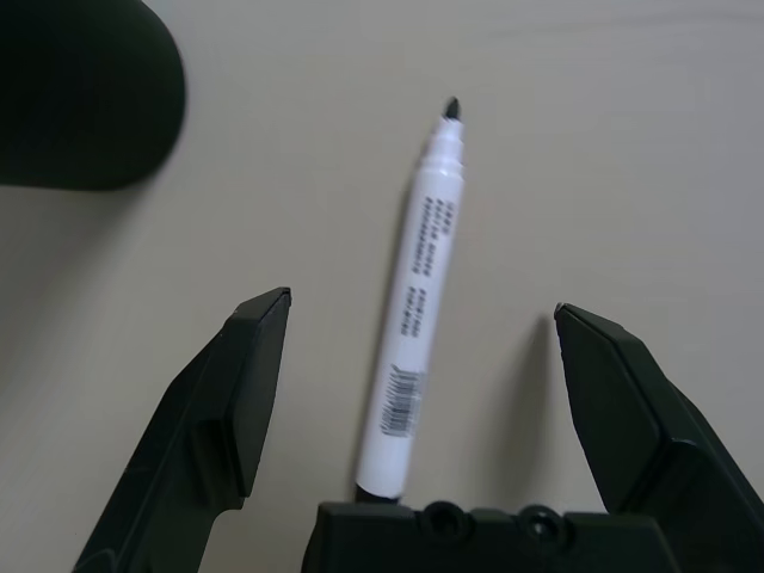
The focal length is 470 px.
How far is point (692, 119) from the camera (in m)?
0.12
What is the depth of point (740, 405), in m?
0.13
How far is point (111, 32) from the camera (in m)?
0.11
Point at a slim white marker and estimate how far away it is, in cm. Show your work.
Position in the image: (412, 309)
Edges: (388, 296), (438, 306)
Size in the image = sqrt((438 - 388)^2 + (306 - 296)^2) = 51 px
Actual size: about 1.5 cm
Depth = focal length * actual size / size in the image = 470 * 1.5 / 51 = 13.8 cm
